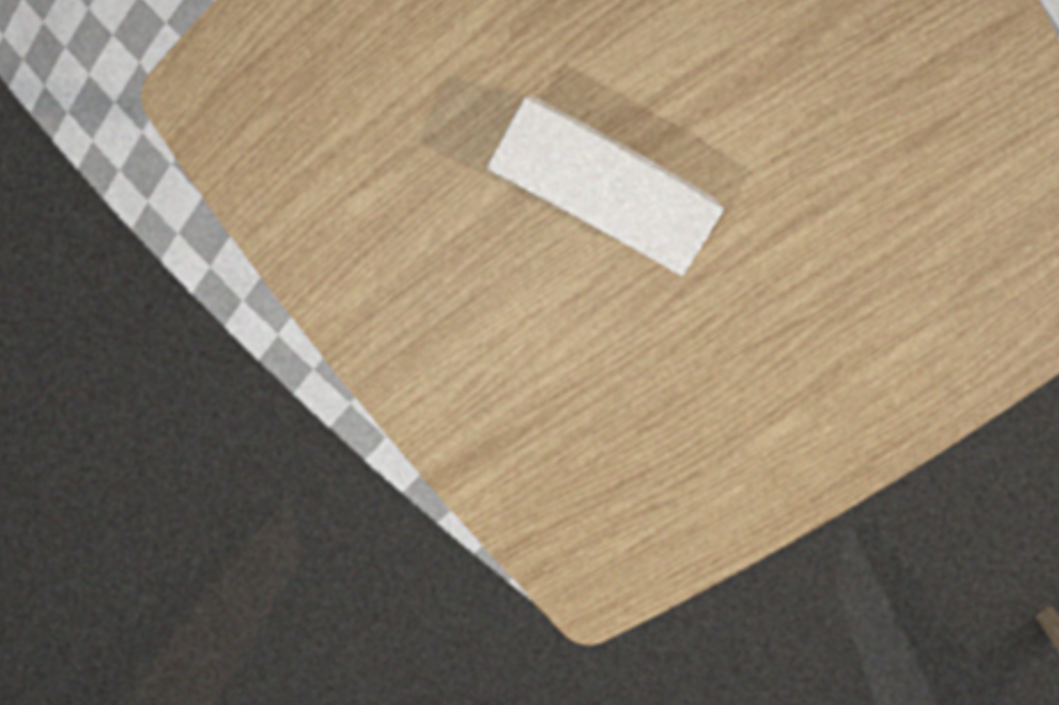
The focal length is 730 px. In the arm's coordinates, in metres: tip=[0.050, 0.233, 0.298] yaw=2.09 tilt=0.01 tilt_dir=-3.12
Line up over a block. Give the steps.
Block: pixel (605, 184)
Going straight down, the gripper lands at: (613, 232)
Gap right in the image ≈ -0.002 m
Gap up in the image ≈ 0.028 m
Image right, in the arm's axes = (cos(yaw), sin(yaw)) = (cos(2.09), sin(2.09)) = (-0.496, 0.868)
Image up, in the arm's axes = (-sin(yaw), cos(yaw)) = (-0.868, -0.496)
Move = gap right × image right + gap up × image up = -0.002 × (-0.496, 0.868) + 0.028 × (-0.868, -0.496) = (-0.023, -0.016) m
New position = tip + move = (0.050, 0.233) + (-0.023, -0.016) = (0.027, 0.217) m
Length of the move = √((-0.023)² + (-0.016)²) = 0.028 m
Already lined up (within 0.02 m)? 0.028 ≥ 0.02, so no
